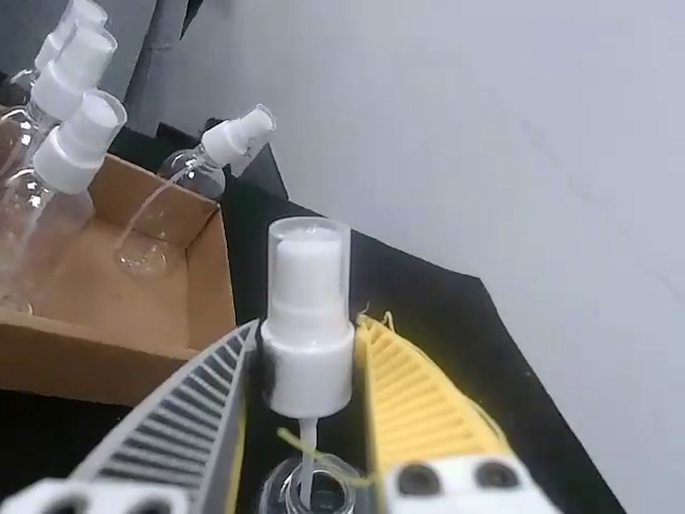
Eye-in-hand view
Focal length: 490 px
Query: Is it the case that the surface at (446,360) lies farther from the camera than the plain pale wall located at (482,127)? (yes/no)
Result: no
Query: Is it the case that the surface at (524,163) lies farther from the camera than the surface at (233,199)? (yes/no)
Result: yes
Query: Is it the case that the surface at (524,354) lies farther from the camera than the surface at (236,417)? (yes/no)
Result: yes
